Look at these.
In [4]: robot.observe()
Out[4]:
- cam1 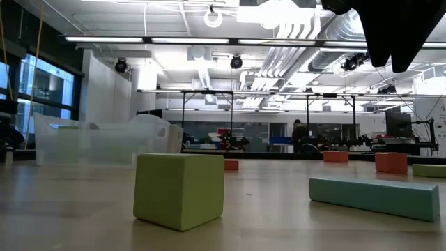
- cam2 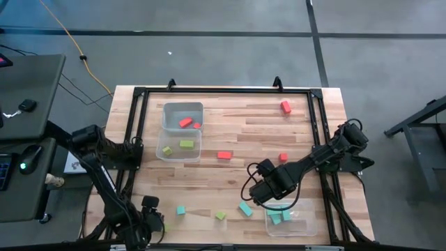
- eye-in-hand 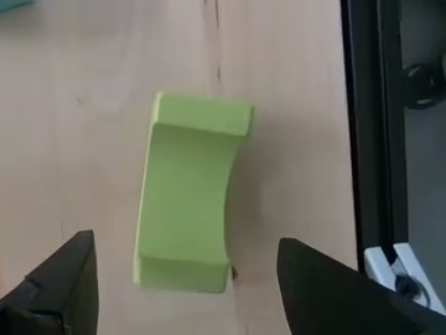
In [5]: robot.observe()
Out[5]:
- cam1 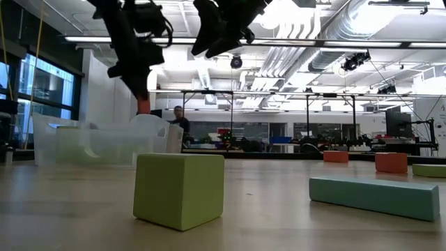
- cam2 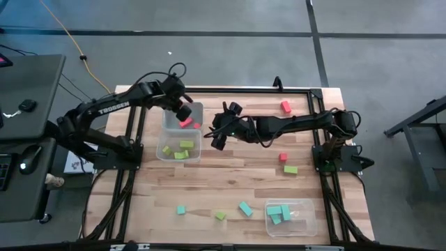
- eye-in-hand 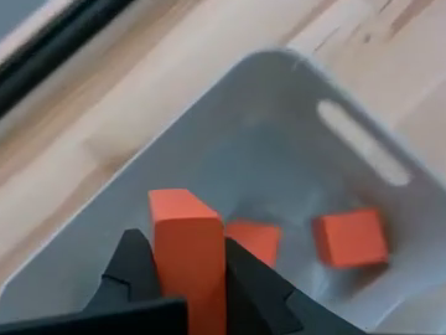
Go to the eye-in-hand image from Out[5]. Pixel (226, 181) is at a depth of 10.4 inches.
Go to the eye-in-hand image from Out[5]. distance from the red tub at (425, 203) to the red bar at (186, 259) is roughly 6.3 inches
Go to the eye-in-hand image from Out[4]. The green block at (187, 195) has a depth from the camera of 5.0 inches.
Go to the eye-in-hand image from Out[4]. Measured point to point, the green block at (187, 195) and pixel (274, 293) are 2.3 inches apart.
